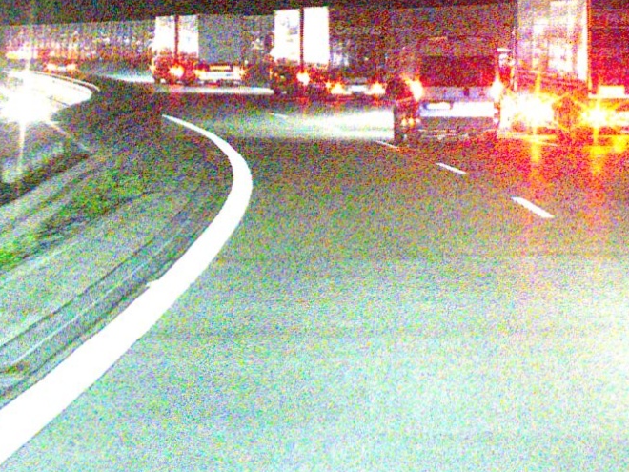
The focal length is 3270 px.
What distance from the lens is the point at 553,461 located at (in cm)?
1383

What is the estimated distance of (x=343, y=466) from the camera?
13.7 meters

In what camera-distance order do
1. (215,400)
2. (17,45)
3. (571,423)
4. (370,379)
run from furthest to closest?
(17,45), (370,379), (215,400), (571,423)

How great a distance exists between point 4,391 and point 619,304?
23.5 feet

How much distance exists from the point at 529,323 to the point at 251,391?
5146 mm

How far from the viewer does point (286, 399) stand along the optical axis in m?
16.6

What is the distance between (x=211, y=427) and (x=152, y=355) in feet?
13.6

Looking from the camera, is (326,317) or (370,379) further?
(326,317)

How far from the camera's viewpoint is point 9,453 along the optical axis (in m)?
14.2

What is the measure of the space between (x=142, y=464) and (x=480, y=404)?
3024 millimetres

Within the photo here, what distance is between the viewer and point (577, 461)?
45.2ft

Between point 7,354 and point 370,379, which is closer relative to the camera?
point 370,379

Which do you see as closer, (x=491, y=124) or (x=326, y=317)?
(x=326, y=317)

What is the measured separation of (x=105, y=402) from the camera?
1654cm

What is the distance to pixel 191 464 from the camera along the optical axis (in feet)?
45.0

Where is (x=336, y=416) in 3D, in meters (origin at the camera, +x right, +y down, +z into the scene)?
(0.11, 0.86, 15.75)

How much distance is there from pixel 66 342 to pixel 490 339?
267cm

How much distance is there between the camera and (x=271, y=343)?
20286 millimetres

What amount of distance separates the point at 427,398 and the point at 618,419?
1310 millimetres

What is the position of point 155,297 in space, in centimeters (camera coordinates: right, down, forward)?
(-119, 45, 2472)

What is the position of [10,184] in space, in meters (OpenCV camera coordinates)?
(-2.36, -0.40, 25.57)

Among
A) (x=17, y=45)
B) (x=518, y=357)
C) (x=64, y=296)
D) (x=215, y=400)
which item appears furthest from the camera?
(x=17, y=45)

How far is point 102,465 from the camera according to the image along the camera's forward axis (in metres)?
13.7
